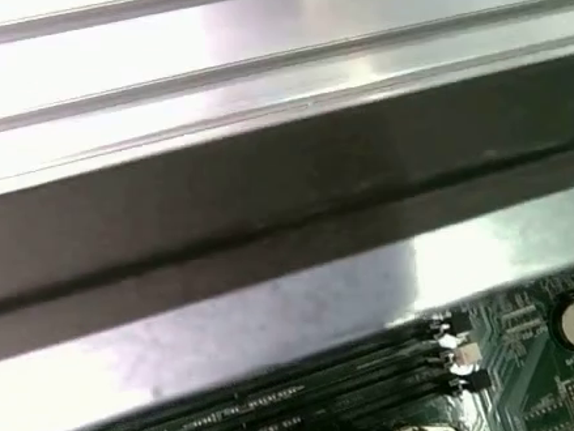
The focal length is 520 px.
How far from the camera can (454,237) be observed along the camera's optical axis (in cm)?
4.3

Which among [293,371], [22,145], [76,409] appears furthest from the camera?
[22,145]

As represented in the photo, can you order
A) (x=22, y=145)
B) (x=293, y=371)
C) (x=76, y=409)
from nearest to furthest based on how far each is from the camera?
(x=76, y=409) < (x=293, y=371) < (x=22, y=145)

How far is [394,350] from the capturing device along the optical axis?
18.5cm

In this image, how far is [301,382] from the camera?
18.2cm

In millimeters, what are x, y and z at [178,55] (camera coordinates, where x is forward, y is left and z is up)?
(228, 46, 68)

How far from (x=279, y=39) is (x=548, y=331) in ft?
0.543

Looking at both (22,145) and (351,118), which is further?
(22,145)

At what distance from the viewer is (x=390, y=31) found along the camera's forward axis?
233 millimetres

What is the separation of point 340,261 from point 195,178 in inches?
0.52

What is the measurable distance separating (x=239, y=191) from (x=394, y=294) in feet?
0.049

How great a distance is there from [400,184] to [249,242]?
0.013 m

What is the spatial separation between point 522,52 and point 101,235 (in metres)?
0.245

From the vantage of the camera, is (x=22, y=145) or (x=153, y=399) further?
(x=22, y=145)

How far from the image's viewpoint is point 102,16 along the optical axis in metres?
0.233

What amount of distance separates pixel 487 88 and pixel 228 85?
0.191m

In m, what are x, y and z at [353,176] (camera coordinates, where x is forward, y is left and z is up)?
(0.042, -0.005, 0.003)

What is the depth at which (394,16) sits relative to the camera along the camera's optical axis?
9.24 inches

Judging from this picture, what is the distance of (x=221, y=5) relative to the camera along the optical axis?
9.27 inches

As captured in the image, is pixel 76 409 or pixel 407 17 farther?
pixel 407 17

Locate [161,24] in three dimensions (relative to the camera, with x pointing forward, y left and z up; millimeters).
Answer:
(233, 54, 83)

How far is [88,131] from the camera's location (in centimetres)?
21.8

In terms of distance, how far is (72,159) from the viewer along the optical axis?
215mm
